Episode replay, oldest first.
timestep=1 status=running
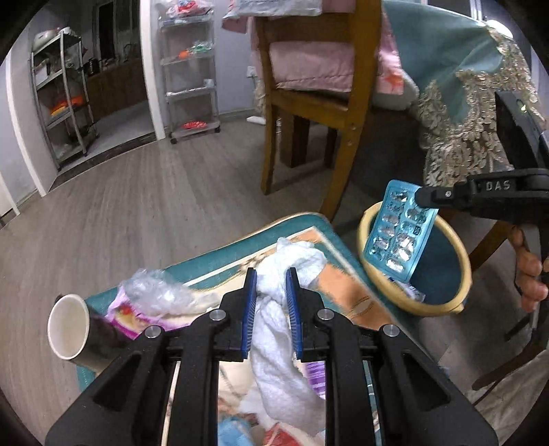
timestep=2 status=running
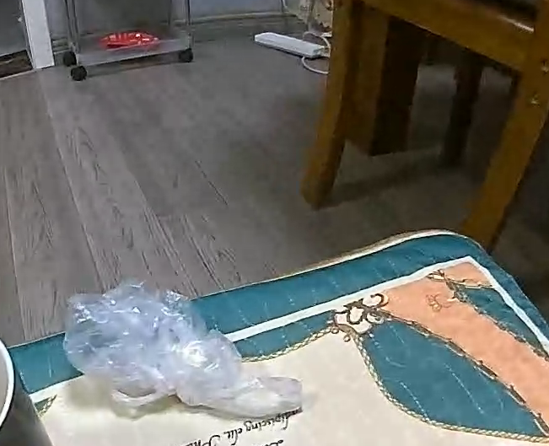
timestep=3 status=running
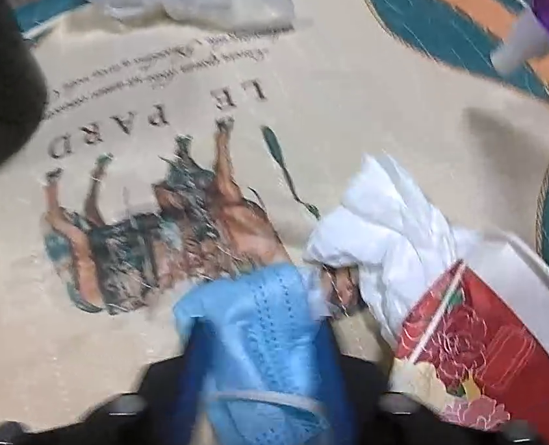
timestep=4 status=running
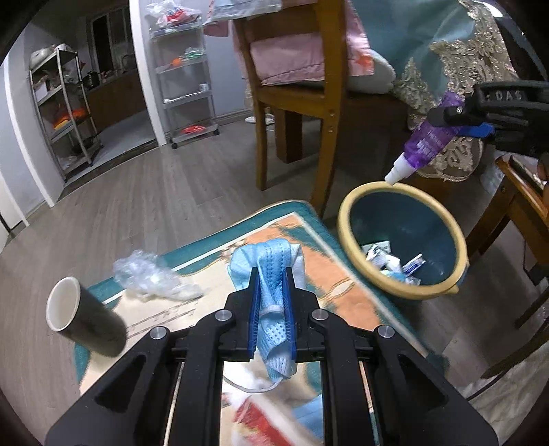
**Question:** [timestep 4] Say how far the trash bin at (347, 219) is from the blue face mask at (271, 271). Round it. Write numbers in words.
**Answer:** twenty-four centimetres

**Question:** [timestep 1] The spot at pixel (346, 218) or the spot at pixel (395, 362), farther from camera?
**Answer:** the spot at pixel (346, 218)

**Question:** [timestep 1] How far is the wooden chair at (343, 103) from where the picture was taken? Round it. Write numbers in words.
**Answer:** forty centimetres

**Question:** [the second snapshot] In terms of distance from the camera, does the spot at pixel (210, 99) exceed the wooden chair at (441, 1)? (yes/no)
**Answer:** yes

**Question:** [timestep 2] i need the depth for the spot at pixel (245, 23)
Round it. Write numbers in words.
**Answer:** one hundred sixty-six centimetres

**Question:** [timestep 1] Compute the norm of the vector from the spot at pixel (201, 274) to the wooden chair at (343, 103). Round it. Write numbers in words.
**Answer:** forty-six centimetres

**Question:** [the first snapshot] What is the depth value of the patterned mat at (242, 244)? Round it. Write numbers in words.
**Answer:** thirty-five centimetres

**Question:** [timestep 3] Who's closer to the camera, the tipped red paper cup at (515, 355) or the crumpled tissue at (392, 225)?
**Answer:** the tipped red paper cup

